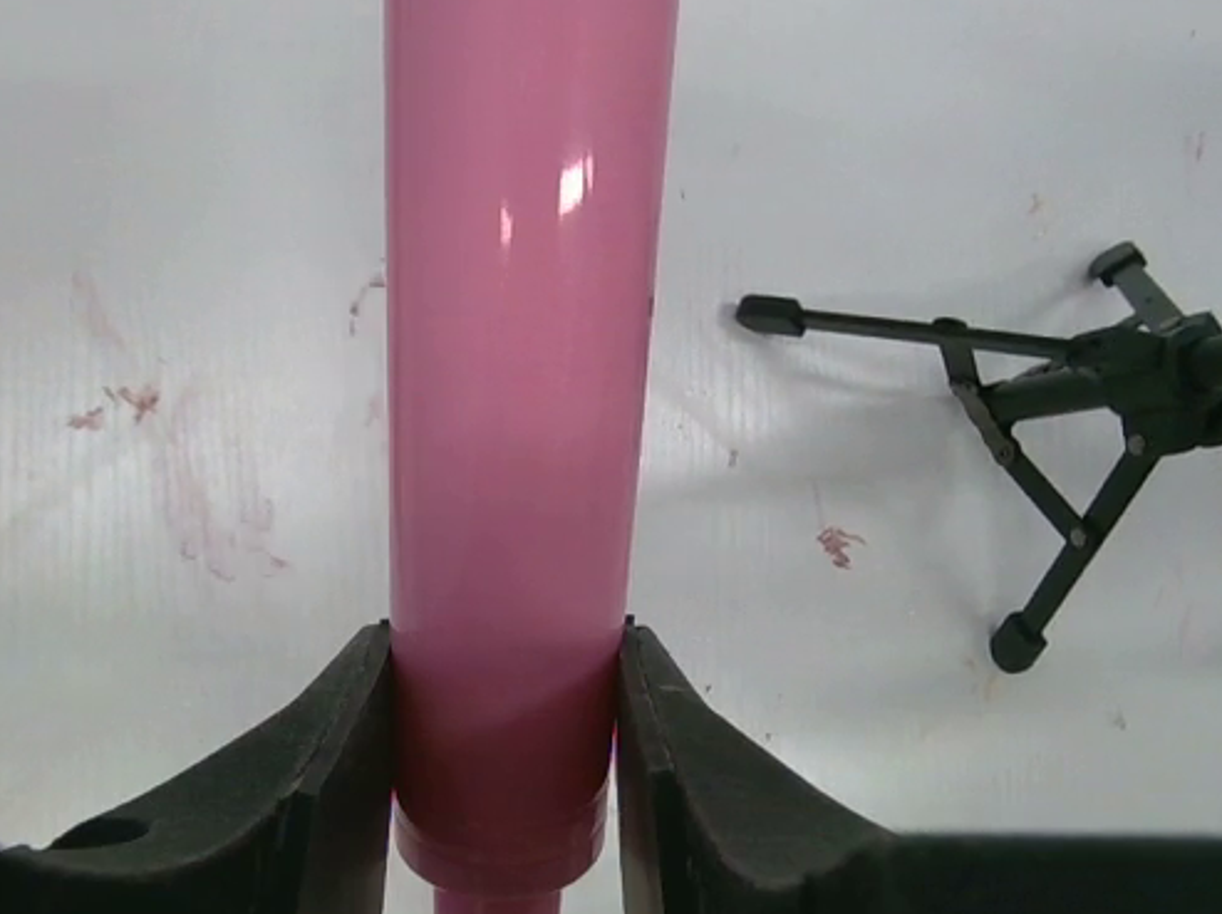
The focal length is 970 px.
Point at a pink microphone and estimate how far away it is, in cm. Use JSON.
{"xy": [529, 26], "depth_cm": 9.8}
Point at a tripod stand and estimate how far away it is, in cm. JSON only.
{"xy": [1178, 377], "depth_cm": 25.4}
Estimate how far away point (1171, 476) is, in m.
0.376
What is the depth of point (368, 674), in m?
0.120
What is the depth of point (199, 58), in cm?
28.4
